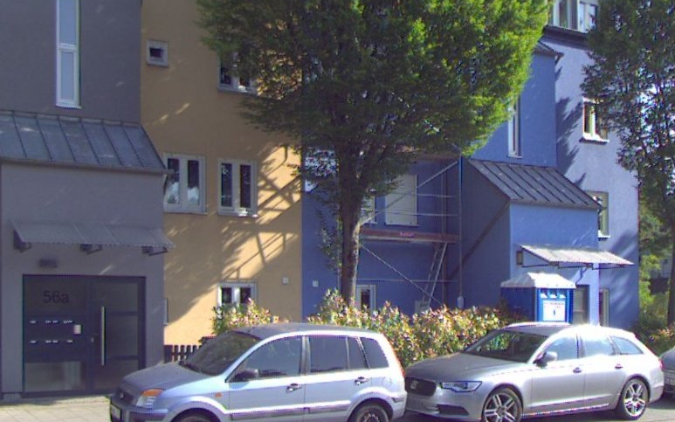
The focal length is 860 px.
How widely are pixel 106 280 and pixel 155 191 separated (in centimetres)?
183

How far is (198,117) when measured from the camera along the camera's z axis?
1938 centimetres

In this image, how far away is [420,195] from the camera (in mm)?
22232

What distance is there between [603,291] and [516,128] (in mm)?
5931

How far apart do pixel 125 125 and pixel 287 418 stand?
8.50 metres

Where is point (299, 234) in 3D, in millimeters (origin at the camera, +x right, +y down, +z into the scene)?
(-896, 552, 20371)

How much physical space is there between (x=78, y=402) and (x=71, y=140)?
489 centimetres

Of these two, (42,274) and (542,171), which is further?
(542,171)

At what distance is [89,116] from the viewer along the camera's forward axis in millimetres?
17128

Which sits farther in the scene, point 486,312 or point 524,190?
point 524,190

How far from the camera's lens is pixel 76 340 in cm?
1512

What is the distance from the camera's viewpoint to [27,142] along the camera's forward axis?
15419 millimetres

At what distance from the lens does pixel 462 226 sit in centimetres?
2160

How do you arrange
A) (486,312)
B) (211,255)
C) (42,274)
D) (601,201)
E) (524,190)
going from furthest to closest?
(601,201), (524,190), (211,255), (486,312), (42,274)

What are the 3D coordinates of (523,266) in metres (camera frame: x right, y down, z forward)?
(4.02, 1.15, 18.64)

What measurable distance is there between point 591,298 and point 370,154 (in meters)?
7.51

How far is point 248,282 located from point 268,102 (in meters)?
4.57

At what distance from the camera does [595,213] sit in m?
25.5

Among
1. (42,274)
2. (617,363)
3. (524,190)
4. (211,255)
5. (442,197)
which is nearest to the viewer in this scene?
(617,363)

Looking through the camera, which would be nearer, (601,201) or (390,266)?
(390,266)

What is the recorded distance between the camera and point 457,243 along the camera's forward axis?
2169 cm

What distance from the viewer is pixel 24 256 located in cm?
1476

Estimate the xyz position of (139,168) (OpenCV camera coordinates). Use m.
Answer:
(-3.65, -0.75, 15.93)
